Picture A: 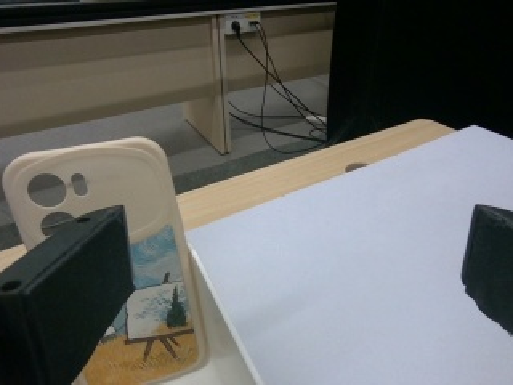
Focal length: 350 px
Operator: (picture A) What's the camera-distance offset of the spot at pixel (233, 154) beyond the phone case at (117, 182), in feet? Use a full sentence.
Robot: The range offset of the spot at pixel (233, 154) beyond the phone case at (117, 182) is 5.5 feet.
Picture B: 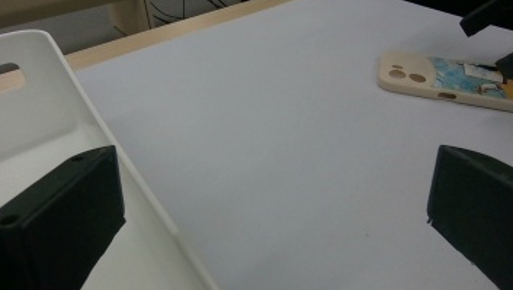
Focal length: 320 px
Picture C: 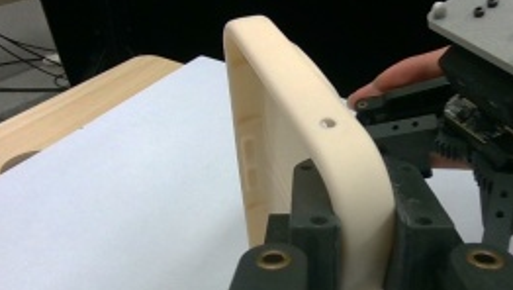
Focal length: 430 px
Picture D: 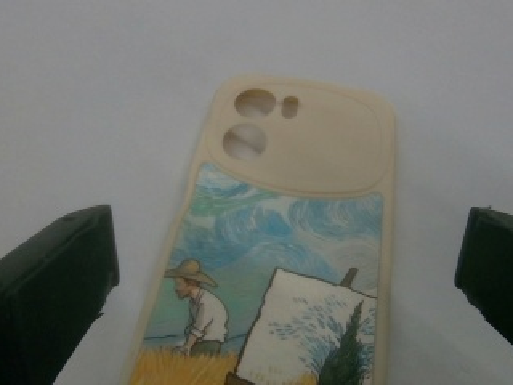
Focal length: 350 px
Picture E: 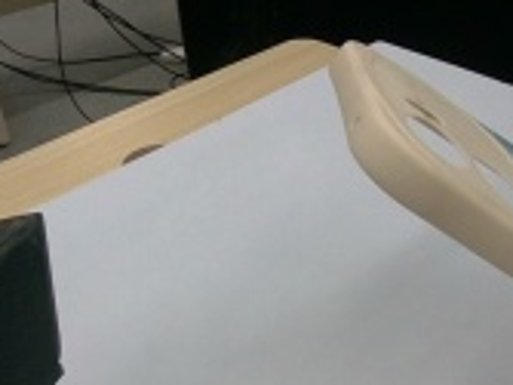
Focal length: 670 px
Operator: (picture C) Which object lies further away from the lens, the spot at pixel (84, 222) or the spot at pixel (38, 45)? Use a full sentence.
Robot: Of the spot at pixel (84, 222) and the spot at pixel (38, 45), the one with the larger depth is the spot at pixel (38, 45).
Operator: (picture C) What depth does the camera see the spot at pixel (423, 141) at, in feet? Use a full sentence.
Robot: The image puts the spot at pixel (423, 141) at a depth of 0.7 feet.
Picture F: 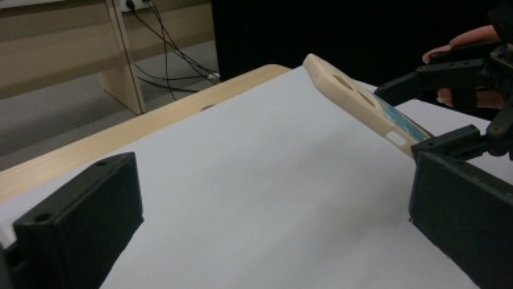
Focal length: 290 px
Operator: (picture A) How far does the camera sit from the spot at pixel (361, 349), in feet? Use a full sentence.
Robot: The distance from the camera to the spot at pixel (361, 349) comes out to 0.9 feet.
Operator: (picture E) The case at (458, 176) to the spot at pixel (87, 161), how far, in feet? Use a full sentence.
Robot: A straight line from the case at (458, 176) to the spot at pixel (87, 161) would be 1.3 feet long.
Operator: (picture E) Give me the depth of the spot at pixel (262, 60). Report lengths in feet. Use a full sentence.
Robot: The image puts the spot at pixel (262, 60) at a depth of 2.1 feet.
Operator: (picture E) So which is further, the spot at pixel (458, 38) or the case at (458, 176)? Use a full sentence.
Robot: Of the spot at pixel (458, 38) and the case at (458, 176), the camera is farther from the spot at pixel (458, 38).
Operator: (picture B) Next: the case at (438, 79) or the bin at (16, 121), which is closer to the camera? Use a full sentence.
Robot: Of the case at (438, 79) and the bin at (16, 121), the one in front from the camera's view is the bin.
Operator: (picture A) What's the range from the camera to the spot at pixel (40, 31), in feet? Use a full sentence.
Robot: The spot at pixel (40, 31) sits 4.2 feet from the camera.
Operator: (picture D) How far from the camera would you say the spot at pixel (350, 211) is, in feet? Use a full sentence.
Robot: Looking through the camera, the spot at pixel (350, 211) is about 0.4 feet away.
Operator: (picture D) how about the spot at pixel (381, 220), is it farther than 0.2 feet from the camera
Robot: yes
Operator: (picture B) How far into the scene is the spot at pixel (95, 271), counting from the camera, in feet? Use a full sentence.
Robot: Measured from the camera, the spot at pixel (95, 271) is 0.6 feet away.
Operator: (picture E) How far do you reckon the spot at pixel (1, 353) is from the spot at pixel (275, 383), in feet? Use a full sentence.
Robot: In the real scene, the spot at pixel (1, 353) and the spot at pixel (275, 383) are separated by 0.8 feet, point to point.
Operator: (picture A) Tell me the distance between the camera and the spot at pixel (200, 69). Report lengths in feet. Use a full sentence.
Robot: The depth of the spot at pixel (200, 69) is 5.3 feet.
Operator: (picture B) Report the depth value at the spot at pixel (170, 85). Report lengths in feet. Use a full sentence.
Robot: From where the picture was taken, the spot at pixel (170, 85) is about 1.2 feet away.
